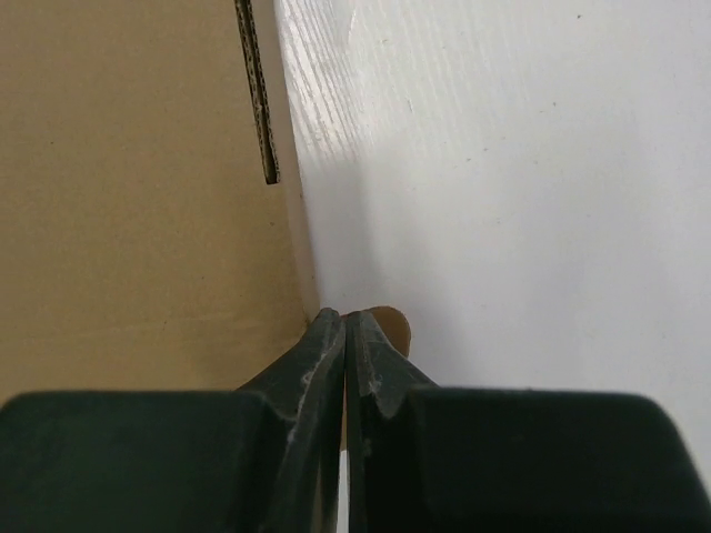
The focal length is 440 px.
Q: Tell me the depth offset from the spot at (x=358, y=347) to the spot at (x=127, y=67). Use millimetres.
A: 71 millimeters
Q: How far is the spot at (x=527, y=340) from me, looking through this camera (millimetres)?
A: 212 millimeters
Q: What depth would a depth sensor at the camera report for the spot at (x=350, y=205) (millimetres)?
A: 196 millimeters
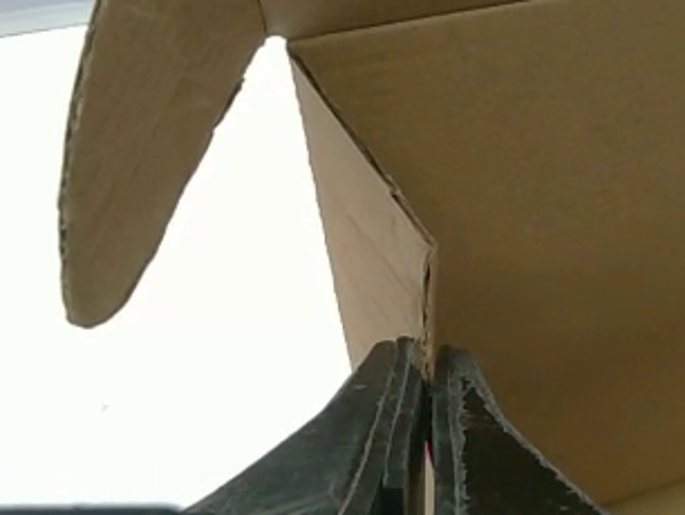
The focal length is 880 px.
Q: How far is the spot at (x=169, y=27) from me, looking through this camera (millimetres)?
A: 124 millimeters
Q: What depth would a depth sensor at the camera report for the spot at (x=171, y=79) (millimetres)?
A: 130 millimeters
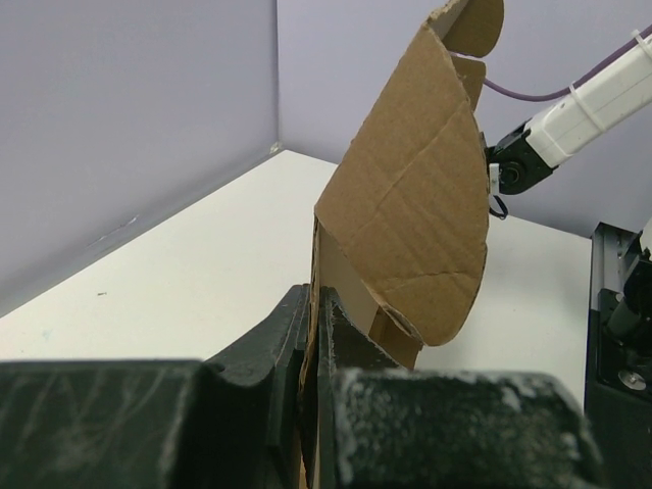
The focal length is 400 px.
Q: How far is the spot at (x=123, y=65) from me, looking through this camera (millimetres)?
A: 616 millimeters
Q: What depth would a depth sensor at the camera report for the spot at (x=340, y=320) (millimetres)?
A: 105 millimeters
